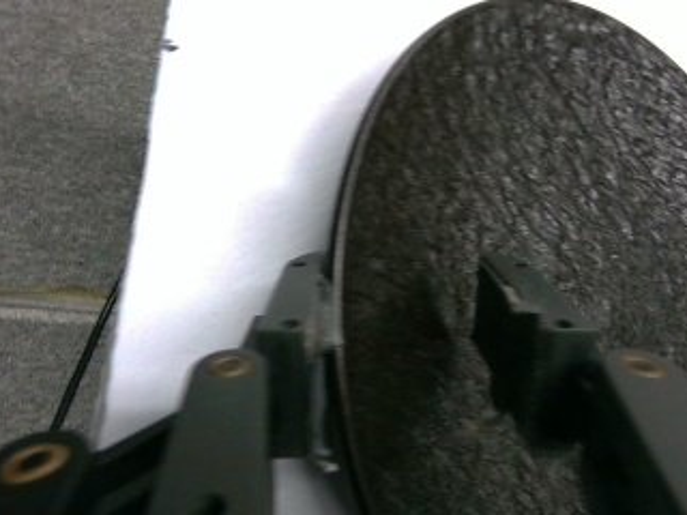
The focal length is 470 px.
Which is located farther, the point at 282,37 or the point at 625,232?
the point at 625,232

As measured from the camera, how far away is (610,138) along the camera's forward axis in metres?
0.15

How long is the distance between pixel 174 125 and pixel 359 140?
1.85 inches

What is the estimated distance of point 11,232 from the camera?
0.69 meters

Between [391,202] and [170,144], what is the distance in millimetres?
54

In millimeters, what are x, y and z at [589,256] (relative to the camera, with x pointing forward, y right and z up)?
(138, 75, 0)

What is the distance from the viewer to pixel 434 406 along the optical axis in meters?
0.09

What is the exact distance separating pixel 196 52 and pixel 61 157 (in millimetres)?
740

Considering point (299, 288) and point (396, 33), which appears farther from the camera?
point (396, 33)

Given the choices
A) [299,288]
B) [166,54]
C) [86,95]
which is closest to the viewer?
[299,288]

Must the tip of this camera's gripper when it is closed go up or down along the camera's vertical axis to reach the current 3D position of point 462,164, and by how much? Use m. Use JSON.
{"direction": "up", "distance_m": 0.030}

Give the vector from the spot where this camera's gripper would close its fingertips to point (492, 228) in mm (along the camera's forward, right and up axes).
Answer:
(1, 22, 15)

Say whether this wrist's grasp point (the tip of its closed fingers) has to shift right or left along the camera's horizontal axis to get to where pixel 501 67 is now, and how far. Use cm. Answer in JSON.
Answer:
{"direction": "right", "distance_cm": 2.7}

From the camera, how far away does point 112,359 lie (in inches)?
3.82

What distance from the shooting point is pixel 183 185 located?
0.11 metres

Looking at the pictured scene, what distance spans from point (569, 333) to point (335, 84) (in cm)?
9.6

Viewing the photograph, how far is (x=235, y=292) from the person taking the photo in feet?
0.36

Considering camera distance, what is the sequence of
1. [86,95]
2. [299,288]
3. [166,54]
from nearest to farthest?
[299,288] → [166,54] → [86,95]

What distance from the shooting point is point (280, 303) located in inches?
3.09

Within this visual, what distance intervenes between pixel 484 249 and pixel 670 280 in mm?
94

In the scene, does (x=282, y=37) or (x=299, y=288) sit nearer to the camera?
(x=299, y=288)

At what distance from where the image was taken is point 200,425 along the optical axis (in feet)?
0.18

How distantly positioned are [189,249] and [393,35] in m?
0.09

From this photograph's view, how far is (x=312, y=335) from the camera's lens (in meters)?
0.07

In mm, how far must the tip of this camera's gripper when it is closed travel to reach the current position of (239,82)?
67

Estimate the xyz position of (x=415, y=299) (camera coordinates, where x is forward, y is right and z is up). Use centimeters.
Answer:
(9.6, 1.5, -0.9)

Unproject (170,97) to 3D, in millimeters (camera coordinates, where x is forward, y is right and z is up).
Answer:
(112, -41, 38)
